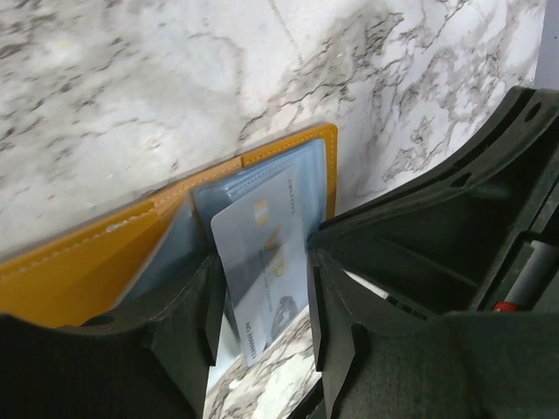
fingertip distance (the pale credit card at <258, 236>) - 1.1 cm.
